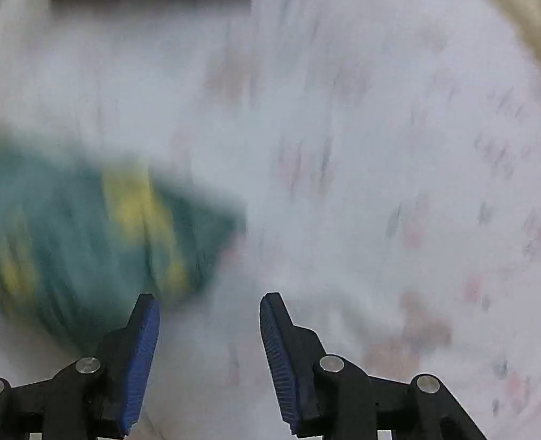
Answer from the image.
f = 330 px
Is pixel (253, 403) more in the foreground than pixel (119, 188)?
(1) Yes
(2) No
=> 1
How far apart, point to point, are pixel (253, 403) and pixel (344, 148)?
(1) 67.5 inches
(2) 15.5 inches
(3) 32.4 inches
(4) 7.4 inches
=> 4
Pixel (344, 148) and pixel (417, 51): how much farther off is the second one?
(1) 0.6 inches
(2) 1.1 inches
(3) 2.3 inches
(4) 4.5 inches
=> 3
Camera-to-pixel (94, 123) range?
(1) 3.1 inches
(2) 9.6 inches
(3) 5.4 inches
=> 2
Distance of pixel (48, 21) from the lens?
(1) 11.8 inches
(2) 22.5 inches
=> 1
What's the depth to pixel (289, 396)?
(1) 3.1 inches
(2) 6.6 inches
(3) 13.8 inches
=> 1
